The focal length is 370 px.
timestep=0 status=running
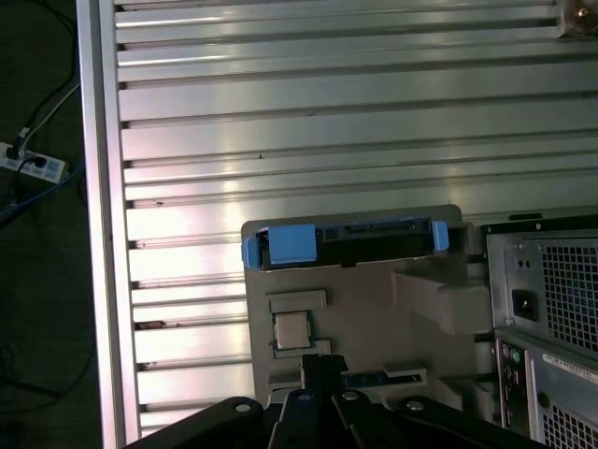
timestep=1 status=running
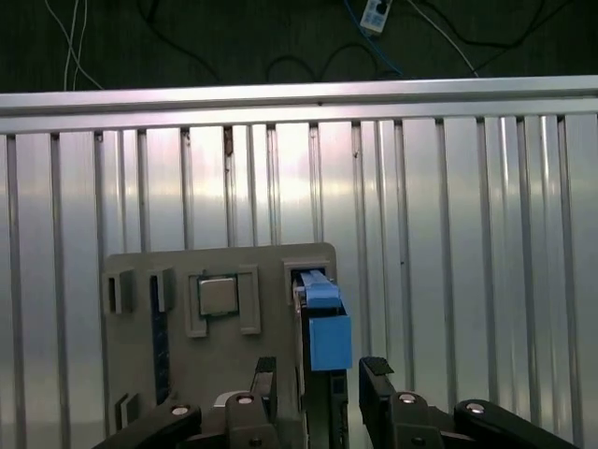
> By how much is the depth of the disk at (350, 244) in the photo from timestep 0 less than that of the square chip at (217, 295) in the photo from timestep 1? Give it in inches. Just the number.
4.3
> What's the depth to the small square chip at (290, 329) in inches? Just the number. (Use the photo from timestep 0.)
13.7
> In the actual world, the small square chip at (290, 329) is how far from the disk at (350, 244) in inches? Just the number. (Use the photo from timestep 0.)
6.4
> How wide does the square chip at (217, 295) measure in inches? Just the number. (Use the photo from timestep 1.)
1.3
